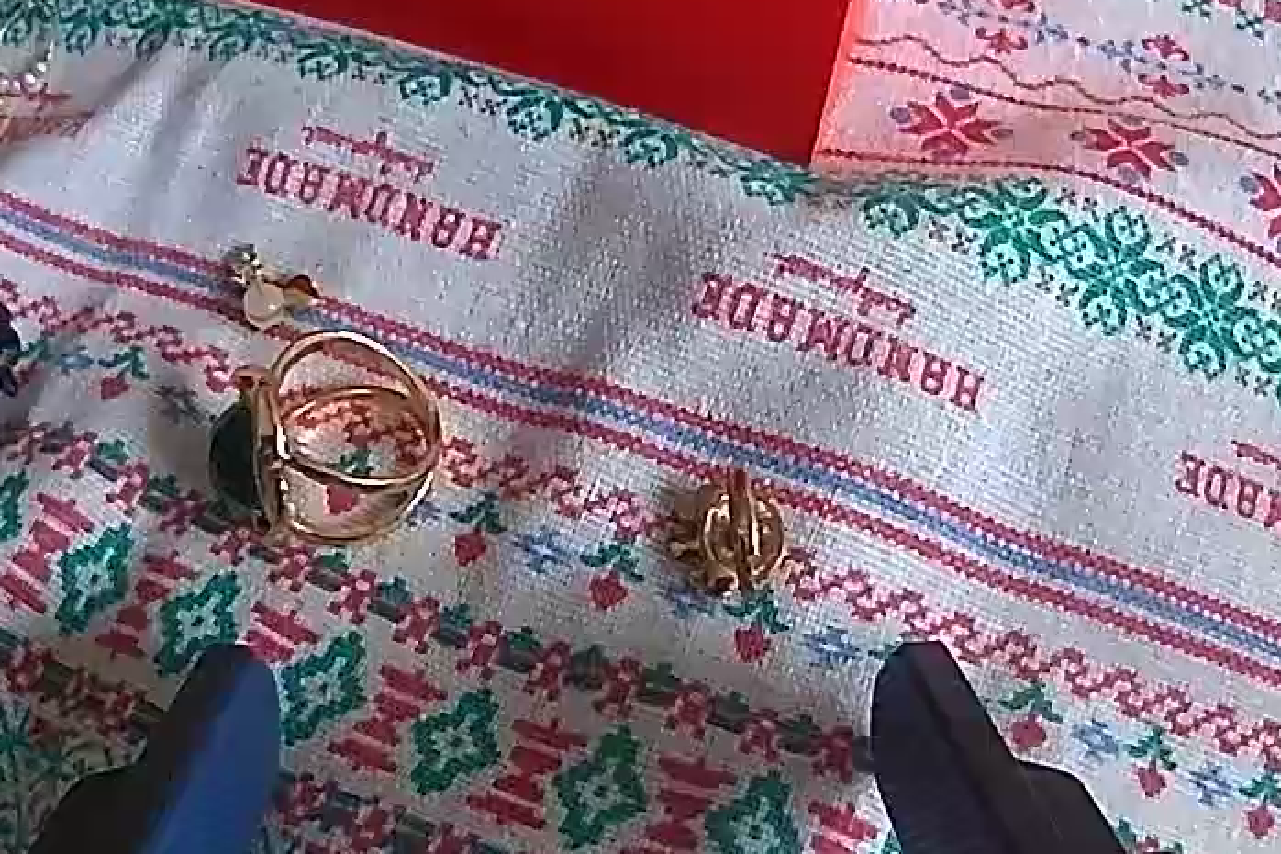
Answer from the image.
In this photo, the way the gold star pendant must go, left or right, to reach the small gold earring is right.
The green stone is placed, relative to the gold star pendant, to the right in this shot.
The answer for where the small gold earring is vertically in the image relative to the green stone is up.
